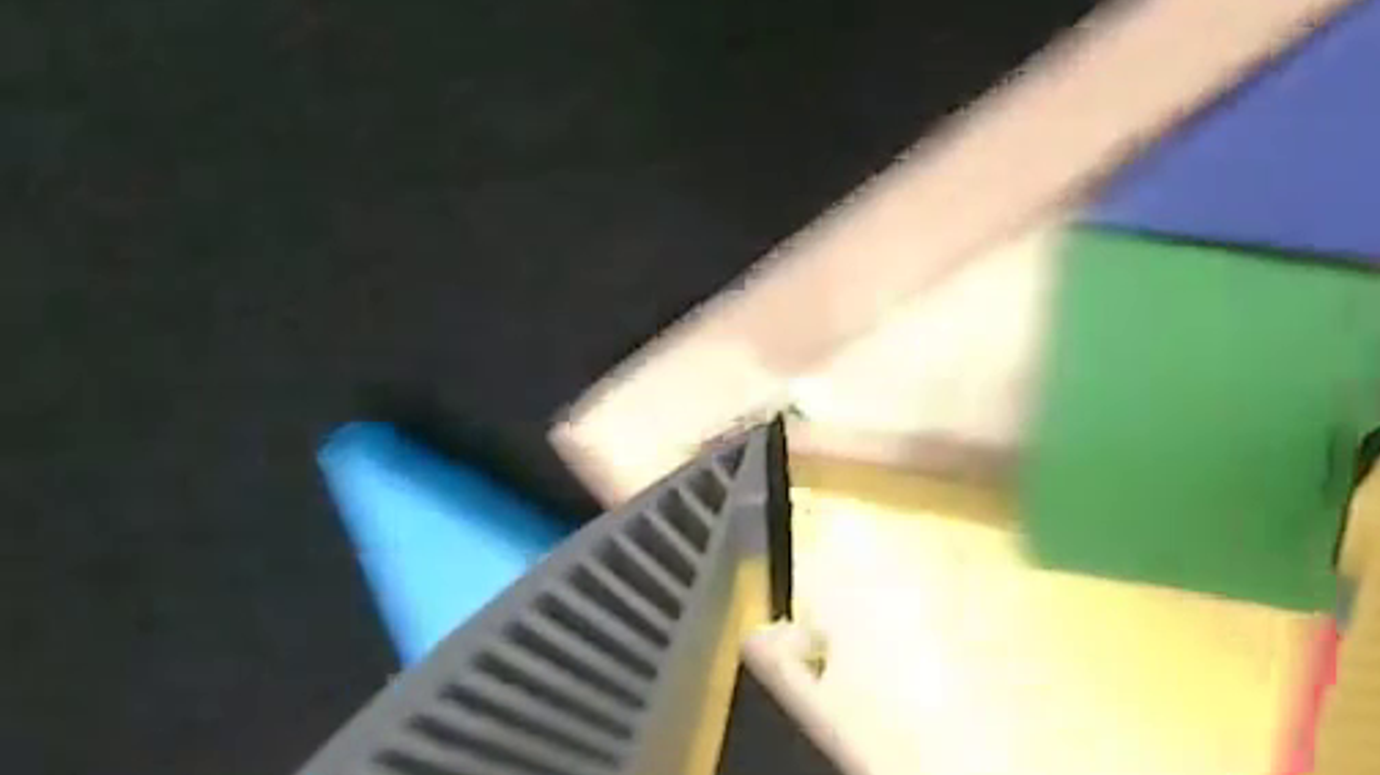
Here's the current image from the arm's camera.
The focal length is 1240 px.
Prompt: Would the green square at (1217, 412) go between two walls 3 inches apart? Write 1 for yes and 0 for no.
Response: 1

